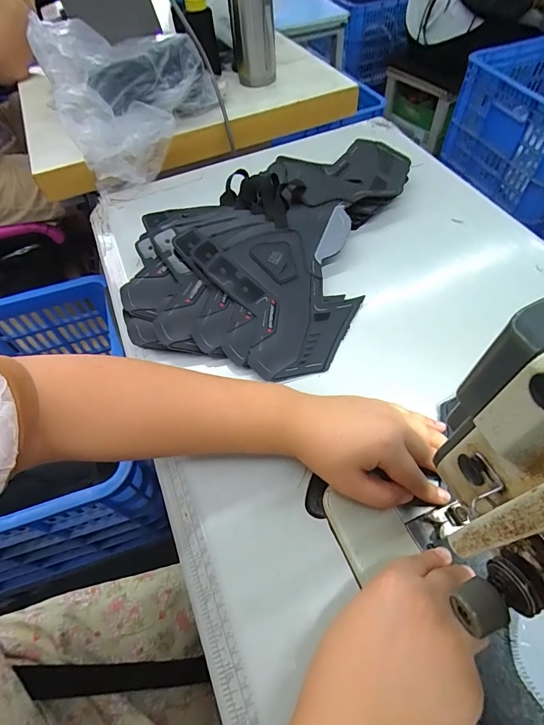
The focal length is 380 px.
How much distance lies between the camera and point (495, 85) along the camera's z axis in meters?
0.996

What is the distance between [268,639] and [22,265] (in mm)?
1148

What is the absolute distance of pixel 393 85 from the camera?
1.670 meters

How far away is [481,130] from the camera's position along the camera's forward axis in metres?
1.082

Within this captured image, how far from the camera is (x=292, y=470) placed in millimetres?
327

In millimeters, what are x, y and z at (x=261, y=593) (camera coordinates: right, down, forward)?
(-8, 169, 277)

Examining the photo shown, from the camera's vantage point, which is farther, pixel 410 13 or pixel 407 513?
pixel 410 13

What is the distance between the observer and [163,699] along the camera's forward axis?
1.243 ft

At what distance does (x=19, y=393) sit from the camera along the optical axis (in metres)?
0.250

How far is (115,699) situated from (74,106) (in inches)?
25.48

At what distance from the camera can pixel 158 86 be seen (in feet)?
1.735

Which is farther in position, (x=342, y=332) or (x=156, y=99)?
(x=156, y=99)

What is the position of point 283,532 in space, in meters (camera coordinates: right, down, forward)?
(0.009, 0.134, 0.300)

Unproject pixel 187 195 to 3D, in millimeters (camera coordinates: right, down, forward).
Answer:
(-132, -261, 591)

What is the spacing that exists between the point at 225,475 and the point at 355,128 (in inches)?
25.08

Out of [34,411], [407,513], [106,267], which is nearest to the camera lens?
[34,411]

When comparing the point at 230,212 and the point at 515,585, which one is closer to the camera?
the point at 515,585

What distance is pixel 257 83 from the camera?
2.300 feet

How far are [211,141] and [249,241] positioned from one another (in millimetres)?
304

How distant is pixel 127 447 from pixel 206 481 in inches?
3.15

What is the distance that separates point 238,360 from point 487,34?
169.1 cm

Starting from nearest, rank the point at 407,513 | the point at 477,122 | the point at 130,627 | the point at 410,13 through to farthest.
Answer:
1. the point at 407,513
2. the point at 130,627
3. the point at 477,122
4. the point at 410,13

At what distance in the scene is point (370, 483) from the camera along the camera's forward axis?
28.4 centimetres
